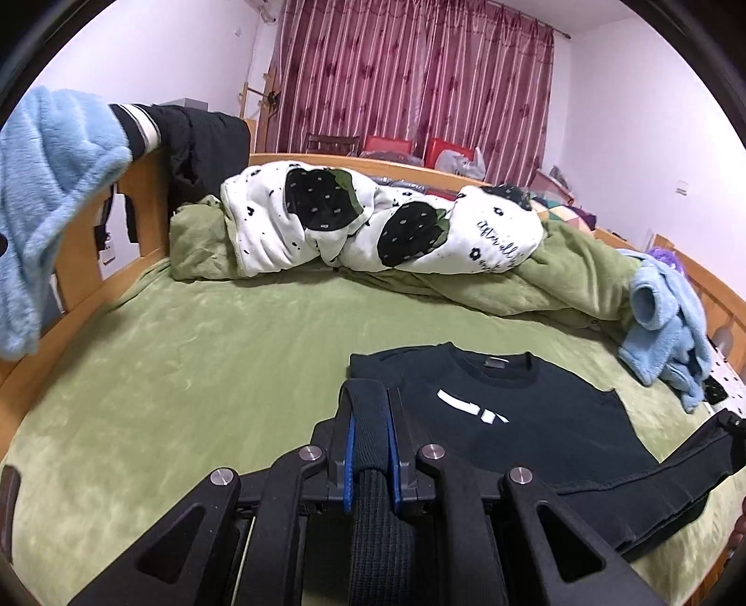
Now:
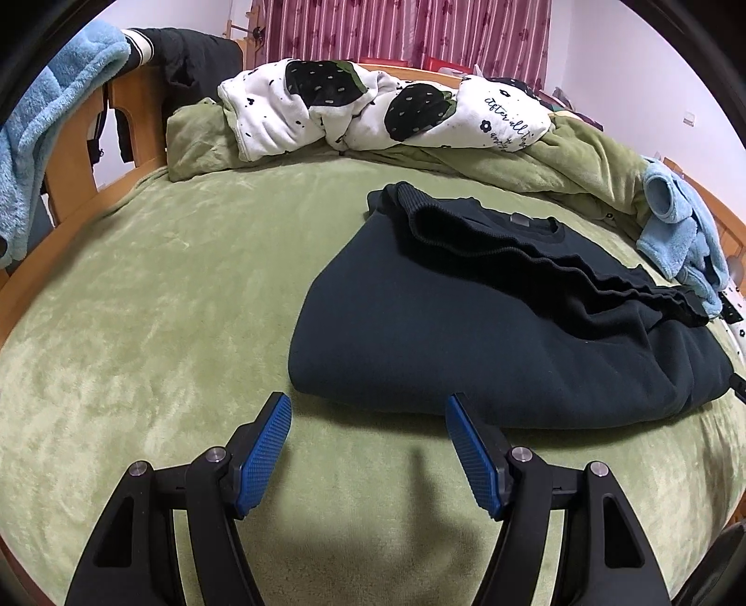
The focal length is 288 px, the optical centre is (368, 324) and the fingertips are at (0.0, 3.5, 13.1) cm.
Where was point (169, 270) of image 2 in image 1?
[175, 410]
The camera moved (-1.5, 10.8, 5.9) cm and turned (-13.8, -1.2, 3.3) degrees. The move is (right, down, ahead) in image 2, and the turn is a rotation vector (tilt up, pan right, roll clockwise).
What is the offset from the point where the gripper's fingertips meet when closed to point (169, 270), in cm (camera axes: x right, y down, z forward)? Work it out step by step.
In image 1: (175, 410)
Lens distortion: too large to triangulate
Depth ≈ 25.1 cm
Right of the camera ≈ -21.3 cm
Down from the camera ≈ -5.8 cm
Offset = (right, down, depth) - fingertips = (-21.3, -5.8, 25.1) - (0.0, 3.5, 13.1) = (-21.3, -9.3, 12.0) cm
Between the fingers? no
